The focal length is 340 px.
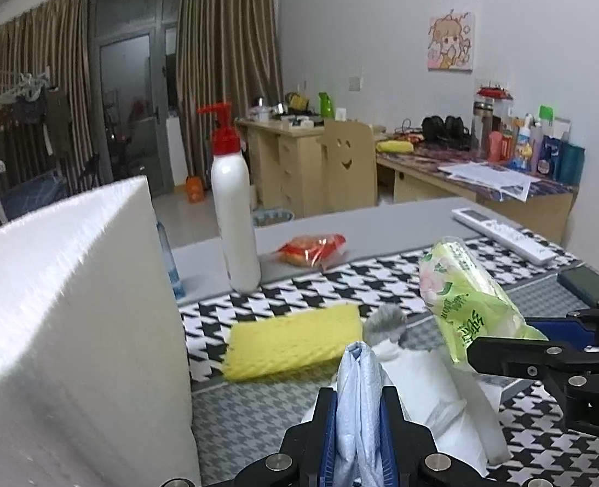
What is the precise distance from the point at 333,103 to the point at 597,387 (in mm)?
2703

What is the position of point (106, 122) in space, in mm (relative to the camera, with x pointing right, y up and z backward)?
(-2189, 1444, -3181)

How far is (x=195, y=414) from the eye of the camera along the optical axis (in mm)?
223

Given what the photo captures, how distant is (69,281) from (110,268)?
0.128 ft

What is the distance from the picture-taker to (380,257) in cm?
41.9

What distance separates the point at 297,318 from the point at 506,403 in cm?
18.4

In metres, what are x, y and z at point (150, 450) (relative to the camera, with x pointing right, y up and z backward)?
(-0.069, -0.083, -0.116)

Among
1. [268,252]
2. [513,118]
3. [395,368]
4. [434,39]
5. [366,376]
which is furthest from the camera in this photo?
[434,39]

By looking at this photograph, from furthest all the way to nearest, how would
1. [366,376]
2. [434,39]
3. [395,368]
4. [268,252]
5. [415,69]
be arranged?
[415,69]
[434,39]
[268,252]
[395,368]
[366,376]

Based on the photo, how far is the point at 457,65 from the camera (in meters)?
1.283

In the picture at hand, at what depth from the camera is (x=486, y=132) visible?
106.8 cm

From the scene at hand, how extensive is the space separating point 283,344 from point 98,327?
167 millimetres

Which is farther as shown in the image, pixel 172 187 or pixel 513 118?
pixel 172 187

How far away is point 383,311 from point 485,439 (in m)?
0.132

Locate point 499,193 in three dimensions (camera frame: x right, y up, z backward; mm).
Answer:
(460, 137, -691)

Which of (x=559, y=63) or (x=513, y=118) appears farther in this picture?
(x=513, y=118)

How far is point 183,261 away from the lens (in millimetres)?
450

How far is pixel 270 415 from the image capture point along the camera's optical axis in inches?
8.59

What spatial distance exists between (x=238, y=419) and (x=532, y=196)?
84.3 cm

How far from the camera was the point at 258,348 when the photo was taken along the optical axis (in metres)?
0.257

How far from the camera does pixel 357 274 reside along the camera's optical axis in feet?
1.254

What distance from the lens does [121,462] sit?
87 mm

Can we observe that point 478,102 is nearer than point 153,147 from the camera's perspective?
Yes
